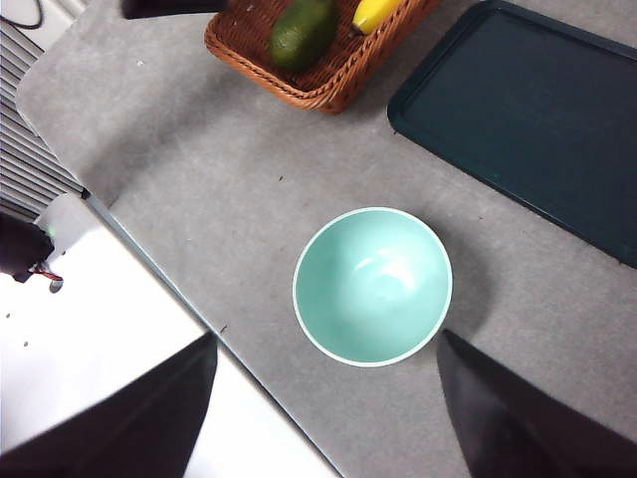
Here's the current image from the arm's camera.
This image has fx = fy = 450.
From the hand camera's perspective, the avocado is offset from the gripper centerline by ten centimetres up.
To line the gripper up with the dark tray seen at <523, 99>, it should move seventeen centimetres to the right and four centimetres up.
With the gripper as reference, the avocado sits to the left.
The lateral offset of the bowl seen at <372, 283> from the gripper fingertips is four centimetres to the right.
